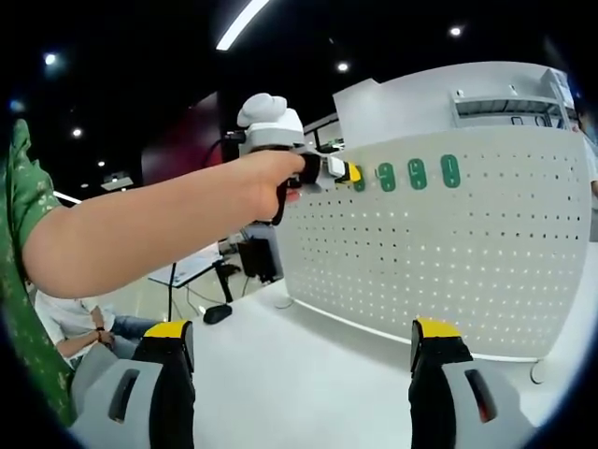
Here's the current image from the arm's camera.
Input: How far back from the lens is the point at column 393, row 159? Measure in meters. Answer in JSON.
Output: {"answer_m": 0.259}
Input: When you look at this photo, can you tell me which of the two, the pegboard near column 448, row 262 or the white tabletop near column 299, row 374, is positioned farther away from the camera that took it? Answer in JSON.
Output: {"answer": "white tabletop"}
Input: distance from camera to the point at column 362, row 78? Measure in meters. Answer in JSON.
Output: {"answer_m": 2.200}
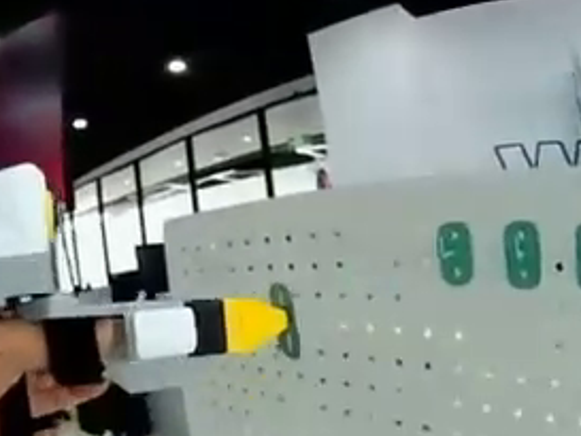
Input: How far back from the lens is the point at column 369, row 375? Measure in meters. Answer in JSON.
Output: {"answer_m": 0.355}
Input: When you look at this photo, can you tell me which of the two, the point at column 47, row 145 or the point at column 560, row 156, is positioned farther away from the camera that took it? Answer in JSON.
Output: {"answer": "point at column 560, row 156"}
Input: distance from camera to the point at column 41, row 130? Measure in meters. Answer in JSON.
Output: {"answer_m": 0.612}
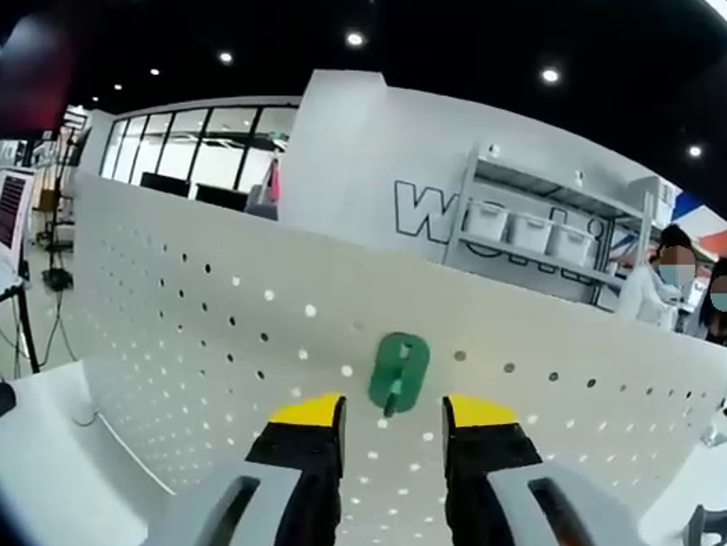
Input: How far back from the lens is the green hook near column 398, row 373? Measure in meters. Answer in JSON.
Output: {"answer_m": 0.138}
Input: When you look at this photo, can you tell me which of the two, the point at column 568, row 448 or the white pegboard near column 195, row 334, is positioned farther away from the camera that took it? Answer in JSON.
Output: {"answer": "white pegboard near column 195, row 334"}
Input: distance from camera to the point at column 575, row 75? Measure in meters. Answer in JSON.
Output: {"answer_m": 1.517}
